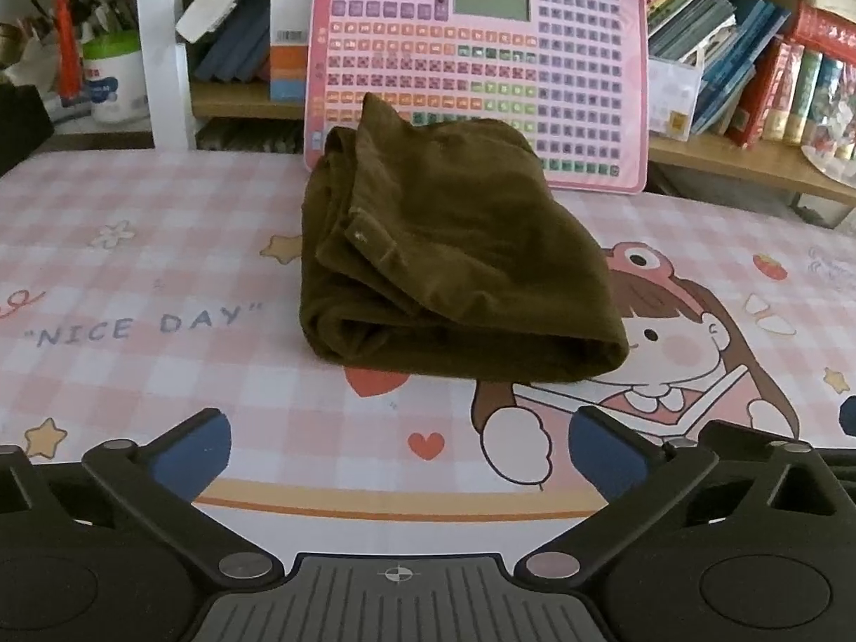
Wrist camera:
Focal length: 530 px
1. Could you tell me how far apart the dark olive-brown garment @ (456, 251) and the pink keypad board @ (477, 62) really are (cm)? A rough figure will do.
Around 23 centimetres.
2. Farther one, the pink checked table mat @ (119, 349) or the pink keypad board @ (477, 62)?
The pink keypad board.
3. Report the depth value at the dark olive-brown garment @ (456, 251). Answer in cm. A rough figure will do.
Around 27 centimetres.
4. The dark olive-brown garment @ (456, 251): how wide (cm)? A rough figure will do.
Around 17 centimetres.
